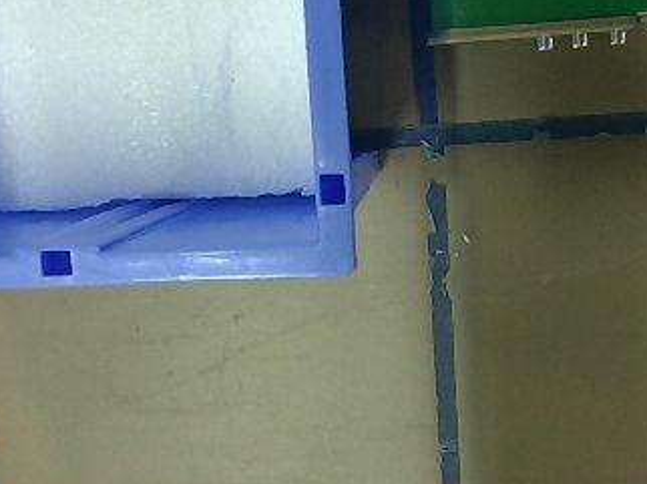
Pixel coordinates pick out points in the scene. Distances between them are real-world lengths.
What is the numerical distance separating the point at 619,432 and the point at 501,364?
0.069 metres

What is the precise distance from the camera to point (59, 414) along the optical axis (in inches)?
19.08

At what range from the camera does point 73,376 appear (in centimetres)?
48.1

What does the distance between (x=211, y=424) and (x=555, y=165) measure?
21.4 centimetres

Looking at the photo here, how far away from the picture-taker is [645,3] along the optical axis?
351 mm

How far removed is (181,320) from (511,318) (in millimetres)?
163

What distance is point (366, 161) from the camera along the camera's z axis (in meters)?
0.424

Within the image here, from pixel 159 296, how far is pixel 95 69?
0.114 metres

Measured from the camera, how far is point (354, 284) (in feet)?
1.498

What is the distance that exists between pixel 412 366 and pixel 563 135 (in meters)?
0.134

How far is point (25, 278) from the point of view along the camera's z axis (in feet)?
1.069

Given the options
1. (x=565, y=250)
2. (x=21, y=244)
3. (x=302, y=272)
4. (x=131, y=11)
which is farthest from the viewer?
(x=565, y=250)

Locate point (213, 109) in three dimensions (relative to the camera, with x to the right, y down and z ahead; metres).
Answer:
(-0.047, -0.058, 0.417)

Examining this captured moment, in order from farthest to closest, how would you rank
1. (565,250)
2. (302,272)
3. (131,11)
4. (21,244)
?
1. (565,250)
2. (131,11)
3. (21,244)
4. (302,272)

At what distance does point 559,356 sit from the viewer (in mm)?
450

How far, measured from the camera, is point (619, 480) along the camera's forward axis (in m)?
0.456

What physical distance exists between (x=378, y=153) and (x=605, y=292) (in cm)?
12.9

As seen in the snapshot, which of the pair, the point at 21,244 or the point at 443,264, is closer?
the point at 21,244

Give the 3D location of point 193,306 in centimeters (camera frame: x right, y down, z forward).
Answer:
(-6.4, 3.2, 46.7)

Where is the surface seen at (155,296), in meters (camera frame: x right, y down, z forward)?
(-0.082, 0.027, 0.469)

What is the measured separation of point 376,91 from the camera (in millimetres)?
441

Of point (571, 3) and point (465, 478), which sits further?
point (465, 478)

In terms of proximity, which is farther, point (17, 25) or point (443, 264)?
point (443, 264)
